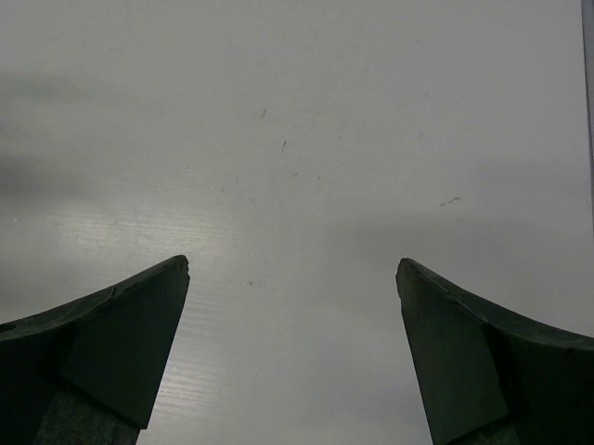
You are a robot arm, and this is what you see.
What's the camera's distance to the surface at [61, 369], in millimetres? 74 millimetres
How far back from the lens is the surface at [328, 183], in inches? 12.3 inches
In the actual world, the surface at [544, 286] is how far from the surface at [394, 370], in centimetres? 14.0 centimetres
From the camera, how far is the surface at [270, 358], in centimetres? 28.5 centimetres
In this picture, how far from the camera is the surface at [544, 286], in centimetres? 29.2 centimetres
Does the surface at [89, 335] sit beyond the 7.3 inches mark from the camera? nope
